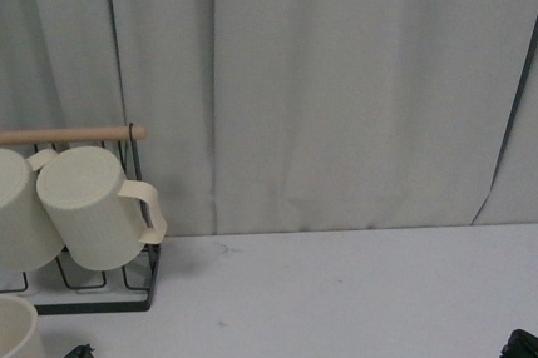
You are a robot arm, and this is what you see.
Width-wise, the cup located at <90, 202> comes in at 8.7cm.
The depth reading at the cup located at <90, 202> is 41.5cm.
